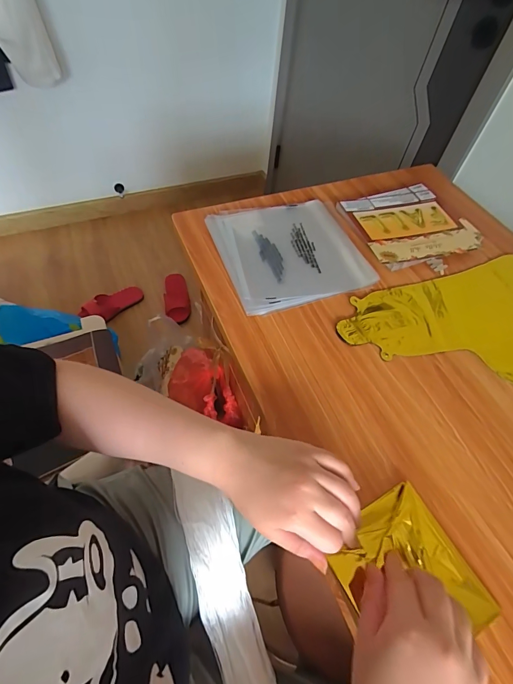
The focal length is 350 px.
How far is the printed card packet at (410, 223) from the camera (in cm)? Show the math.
Edge pixels: (338, 204), (481, 243)
True size ≈ 24.8 cm
Size in pixels = √((481 − 338)² + (243 − 204)²) = 148 px
Depth = focal length × true size ÷ size in pixels = 350 × 24.8 ÷ 148 = 58.6 cm
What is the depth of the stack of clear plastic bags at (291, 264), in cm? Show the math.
Edge pixels: (205, 220), (378, 279)
True size ≈ 28.3 cm
Size in pixels = √((378 − 205)² + (279 − 220)²) = 183 px
Depth = focal length × true size ÷ size in pixels = 350 × 28.3 ÷ 183 = 54.1 cm
